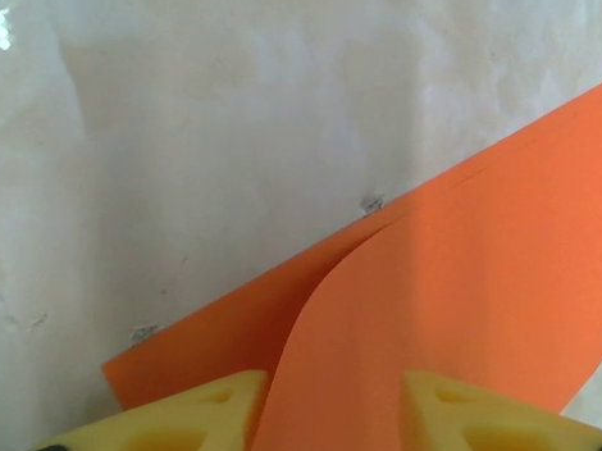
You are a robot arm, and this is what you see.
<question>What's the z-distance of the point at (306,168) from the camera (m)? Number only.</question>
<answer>0.101</answer>
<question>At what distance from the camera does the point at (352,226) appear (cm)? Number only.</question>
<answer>11.0</answer>
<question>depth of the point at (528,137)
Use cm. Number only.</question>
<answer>13.7</answer>
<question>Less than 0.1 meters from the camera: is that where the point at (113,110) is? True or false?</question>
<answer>True</answer>
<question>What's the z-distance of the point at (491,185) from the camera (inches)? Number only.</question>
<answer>5.2</answer>
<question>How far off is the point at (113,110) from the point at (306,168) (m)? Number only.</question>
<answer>0.038</answer>
